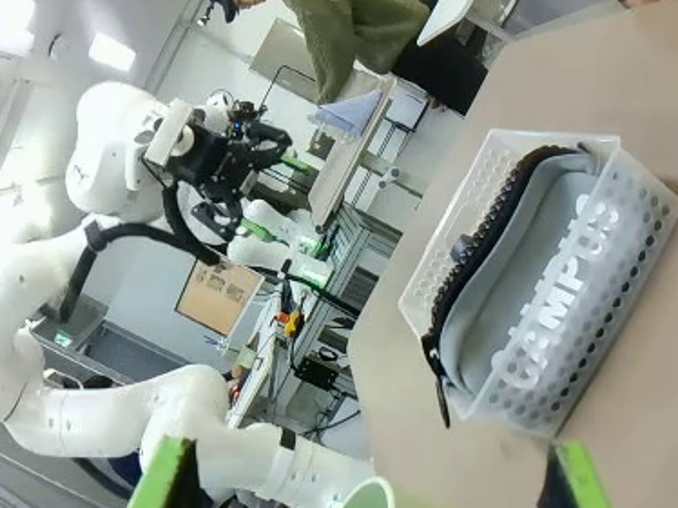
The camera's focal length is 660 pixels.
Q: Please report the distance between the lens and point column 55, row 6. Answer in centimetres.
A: Maybe 300.1 cm.
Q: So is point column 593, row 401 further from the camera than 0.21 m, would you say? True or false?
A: true
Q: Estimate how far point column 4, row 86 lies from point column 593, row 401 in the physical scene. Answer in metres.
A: Roughly 3.134 m in a straight line.
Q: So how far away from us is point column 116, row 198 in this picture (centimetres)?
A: I'd say 85.5 cm.
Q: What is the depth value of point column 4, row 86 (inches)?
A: Somewhere near 111.3 in.
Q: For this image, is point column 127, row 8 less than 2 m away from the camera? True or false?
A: false
